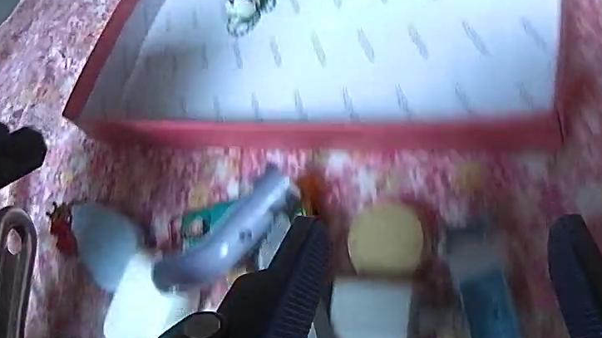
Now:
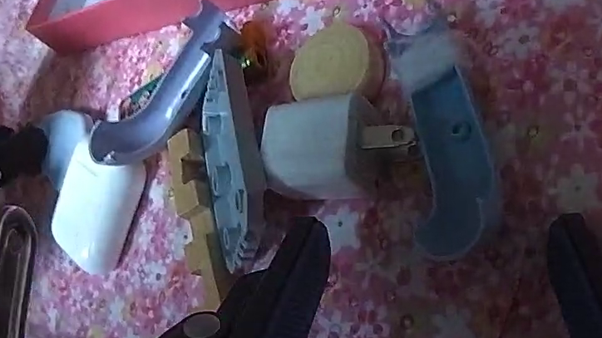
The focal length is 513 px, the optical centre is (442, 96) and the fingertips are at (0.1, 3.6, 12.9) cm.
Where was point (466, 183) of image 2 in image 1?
out of view
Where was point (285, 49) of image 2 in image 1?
[339, 206]
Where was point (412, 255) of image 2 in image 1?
out of view
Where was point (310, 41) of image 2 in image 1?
[365, 211]
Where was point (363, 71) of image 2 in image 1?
[417, 253]
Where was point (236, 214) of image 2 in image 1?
out of view
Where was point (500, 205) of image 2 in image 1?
out of view
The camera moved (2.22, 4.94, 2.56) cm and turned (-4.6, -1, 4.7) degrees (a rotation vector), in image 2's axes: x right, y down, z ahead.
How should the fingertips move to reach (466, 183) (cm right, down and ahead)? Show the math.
Match in image 1: out of view, so can't triangulate
Depth by eye: about 12.4 cm
Right of the camera = (x - centre x) * depth / focal length = (466 - 442) * 12.4 / 513 = 0.6 cm
Down from the camera = (y - centre y) * depth / focal length = (183 - 96) * 12.4 / 513 = 2.1 cm
Offset = (right, down, depth) - fingertips = (0.6, 2.1, 12.4) - (0.1, 3.6, 12.9) = (0.5, -1.5, -0.5) cm
Between the fingers? maybe
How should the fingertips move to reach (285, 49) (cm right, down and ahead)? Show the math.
Match in image 1: (339, 206)
Lens distortion: small
Corrected for the turn = (339, 206) rotated by (4.6, 1, -4.7) degrees = (357, 171)
Disparity in y = 171 - 49 = 122 px
Pixels from centre = 171 - 96 = 75 px
Depth = (focal length * move down - pixels from centre * move ahead) / disparity = (513 * 4.94 - 75 * 2.56) / 122 = (2534.22 - 192) / 122 = 2342.22 / 122 = 19.2 cm
Right of the camera: about -6.1 cm
Down from the camera: about -1.8 cm
Offset = (right, down, depth) - fingertips = (-6.1, -1.8, 19.2) - (0.1, 3.6, 12.9) = (-6.2, -5.4, 6.3) cm
Between the fingers? no
